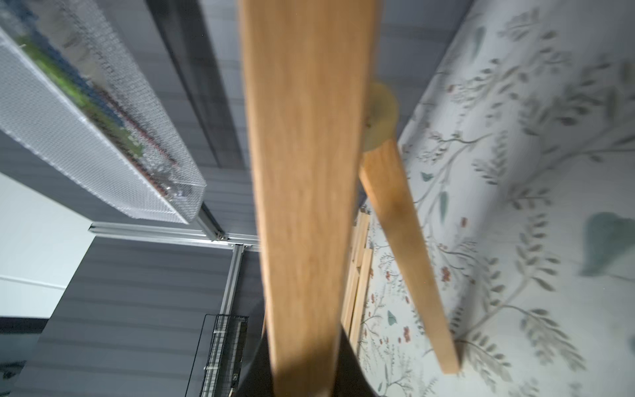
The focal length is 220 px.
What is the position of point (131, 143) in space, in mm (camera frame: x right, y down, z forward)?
(-208, -56, 262)

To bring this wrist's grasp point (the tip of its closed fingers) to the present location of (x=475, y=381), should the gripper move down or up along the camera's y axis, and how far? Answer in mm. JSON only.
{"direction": "down", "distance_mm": 76}

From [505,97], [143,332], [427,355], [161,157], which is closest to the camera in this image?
[505,97]

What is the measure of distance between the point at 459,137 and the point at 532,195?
0.266ft

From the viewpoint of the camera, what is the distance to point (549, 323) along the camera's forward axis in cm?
11.7

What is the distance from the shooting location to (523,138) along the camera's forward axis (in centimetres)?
13.8

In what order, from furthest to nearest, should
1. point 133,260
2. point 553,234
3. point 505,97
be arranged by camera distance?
point 133,260 > point 505,97 > point 553,234

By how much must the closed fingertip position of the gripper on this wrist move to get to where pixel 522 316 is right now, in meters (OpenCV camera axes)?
(0.127, 0.016, 0.036)

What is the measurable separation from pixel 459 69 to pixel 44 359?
1.18 metres

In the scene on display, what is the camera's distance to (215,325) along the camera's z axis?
0.72 metres

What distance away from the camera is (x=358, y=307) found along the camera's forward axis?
16.74 inches

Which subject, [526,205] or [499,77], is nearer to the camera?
[526,205]

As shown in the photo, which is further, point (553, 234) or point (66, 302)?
point (66, 302)

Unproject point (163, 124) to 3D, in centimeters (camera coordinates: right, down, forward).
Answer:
(-20.5, -9.3, 31.7)

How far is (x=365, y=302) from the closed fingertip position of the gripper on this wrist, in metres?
0.38

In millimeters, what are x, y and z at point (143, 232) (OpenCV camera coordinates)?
(-616, 132, 832)

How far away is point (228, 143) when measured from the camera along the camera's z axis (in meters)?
0.42

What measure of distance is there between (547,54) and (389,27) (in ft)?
0.52

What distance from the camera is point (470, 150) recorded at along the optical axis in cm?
18.2

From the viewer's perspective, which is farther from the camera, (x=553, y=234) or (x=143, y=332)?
(x=143, y=332)

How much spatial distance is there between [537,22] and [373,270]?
0.35 metres

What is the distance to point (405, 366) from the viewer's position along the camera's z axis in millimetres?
262

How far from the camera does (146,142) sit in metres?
0.29

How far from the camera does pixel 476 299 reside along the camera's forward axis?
165mm

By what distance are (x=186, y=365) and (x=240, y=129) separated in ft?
2.34

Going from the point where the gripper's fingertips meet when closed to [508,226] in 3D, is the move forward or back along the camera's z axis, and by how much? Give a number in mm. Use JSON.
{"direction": "forward", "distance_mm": 49}

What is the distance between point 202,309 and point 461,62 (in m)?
0.89
